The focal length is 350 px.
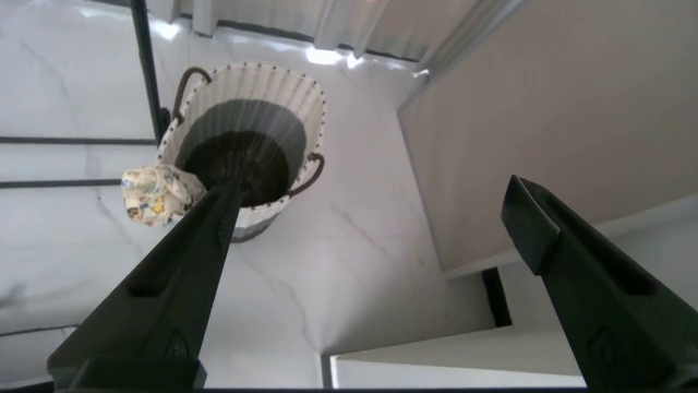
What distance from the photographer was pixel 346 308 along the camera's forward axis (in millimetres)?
1252

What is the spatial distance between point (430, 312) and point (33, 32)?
171.3 cm

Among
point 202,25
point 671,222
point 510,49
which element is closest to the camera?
point 671,222

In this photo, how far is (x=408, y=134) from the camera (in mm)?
1630

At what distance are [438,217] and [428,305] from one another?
35.5 centimetres

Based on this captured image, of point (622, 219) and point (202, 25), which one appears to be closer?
point (622, 219)

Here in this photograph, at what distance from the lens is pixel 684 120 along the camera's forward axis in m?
0.826

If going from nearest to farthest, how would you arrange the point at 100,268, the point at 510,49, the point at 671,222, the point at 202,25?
the point at 671,222 < the point at 100,268 < the point at 510,49 < the point at 202,25

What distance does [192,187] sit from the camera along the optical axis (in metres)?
0.837

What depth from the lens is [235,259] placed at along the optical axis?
3.807 ft

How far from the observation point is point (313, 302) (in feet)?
3.984

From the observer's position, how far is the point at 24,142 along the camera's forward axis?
1.039 metres

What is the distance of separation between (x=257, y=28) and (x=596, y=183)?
1.376 meters

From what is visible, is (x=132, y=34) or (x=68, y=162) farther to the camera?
(x=132, y=34)

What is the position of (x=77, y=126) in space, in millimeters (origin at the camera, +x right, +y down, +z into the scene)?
(-860, -226, 1118)

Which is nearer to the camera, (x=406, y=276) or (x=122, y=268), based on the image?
(x=122, y=268)

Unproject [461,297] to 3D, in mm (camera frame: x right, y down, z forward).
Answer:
(480, 418, 1458)

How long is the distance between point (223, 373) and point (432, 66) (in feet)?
5.414

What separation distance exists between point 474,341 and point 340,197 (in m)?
0.692

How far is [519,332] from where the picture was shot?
1.181 metres

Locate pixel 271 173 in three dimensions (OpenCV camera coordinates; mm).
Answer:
(-267, -84, 1255)

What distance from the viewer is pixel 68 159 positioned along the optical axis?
3.513 ft

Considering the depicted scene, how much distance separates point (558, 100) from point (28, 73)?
1672mm
